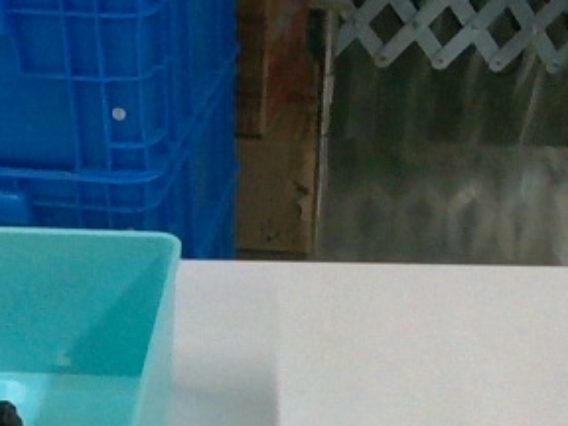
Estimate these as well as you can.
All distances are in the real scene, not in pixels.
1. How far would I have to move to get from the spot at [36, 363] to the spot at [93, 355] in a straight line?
3.7 cm
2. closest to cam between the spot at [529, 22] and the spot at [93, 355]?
The spot at [93, 355]
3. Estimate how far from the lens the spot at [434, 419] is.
47.8 cm
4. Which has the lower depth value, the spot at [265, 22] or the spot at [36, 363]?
The spot at [36, 363]
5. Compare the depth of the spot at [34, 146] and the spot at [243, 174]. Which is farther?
The spot at [243, 174]
